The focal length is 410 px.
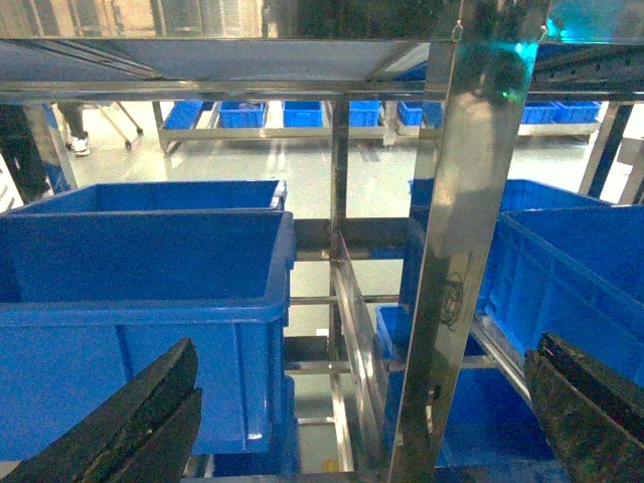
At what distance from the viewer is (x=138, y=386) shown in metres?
0.079

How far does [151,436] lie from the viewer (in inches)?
3.06

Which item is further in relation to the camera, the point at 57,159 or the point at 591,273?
the point at 57,159

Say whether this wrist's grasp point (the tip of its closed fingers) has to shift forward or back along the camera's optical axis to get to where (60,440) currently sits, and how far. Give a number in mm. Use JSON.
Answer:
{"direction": "back", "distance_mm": 33}

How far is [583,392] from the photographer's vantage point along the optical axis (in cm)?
8.3

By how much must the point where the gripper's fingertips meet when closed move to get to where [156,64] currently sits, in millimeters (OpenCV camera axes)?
(-145, -169, 214)

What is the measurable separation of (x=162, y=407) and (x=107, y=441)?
15 millimetres

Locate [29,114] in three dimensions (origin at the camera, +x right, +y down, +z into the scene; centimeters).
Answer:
(-64.2, -29.5, 86.1)

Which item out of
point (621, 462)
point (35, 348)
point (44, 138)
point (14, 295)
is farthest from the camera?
point (44, 138)

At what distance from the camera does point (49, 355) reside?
0.353 meters

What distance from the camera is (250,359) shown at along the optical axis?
14.54 inches

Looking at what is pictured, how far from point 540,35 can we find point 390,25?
6.9 cm

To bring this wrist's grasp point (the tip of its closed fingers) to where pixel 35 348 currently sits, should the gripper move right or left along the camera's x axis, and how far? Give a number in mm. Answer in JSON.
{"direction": "left", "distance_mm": 264}

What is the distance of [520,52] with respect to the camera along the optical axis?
16.3 centimetres

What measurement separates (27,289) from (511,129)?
756 mm

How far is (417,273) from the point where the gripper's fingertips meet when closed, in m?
0.143

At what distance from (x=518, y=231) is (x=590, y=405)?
496mm

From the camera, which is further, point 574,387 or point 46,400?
point 46,400

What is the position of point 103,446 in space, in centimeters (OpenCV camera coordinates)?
(-3.7, 3.1, 6.5)

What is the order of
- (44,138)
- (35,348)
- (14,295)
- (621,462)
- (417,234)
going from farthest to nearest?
(44,138) > (14,295) > (35,348) > (417,234) > (621,462)

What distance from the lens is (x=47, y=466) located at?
6.2cm

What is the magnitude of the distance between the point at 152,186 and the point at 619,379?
1027 millimetres

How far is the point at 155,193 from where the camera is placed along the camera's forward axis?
0.960 meters

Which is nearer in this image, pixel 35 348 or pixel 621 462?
pixel 621 462

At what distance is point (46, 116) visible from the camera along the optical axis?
0.892 metres

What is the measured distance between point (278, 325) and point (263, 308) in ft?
0.141

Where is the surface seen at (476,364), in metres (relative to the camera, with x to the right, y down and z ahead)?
(0.225, 0.175, 0.626)
